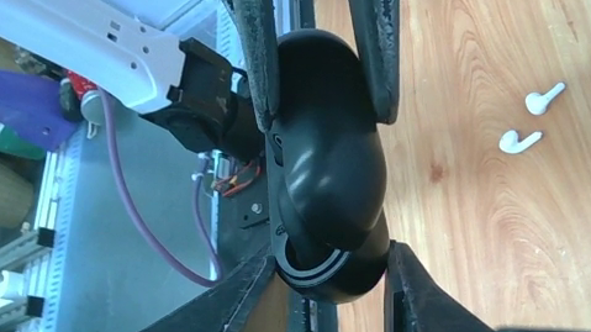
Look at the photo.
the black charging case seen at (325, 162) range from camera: 0.109 m.
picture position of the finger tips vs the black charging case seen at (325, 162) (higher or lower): Lower.
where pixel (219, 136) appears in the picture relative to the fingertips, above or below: Above.
